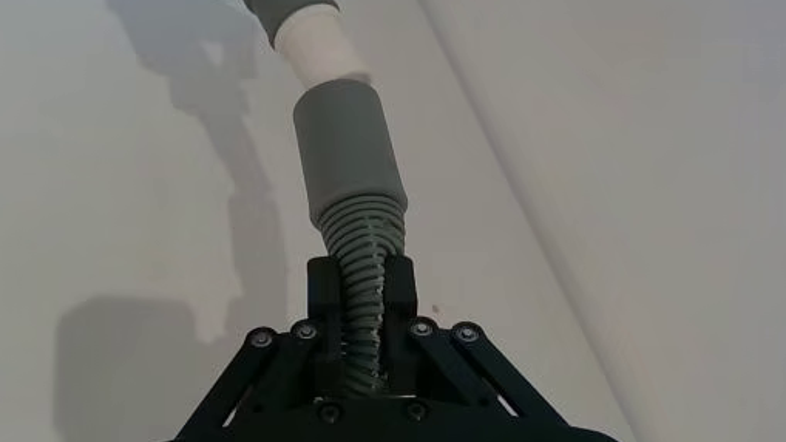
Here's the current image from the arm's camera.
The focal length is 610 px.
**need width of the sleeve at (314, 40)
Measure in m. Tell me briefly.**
A gripper closing on the sleeve at (314, 40) needs an opening of about 0.020 m.

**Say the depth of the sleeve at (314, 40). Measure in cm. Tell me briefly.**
Seen from the camera, the sleeve at (314, 40) lies at a depth of 18.9 cm.

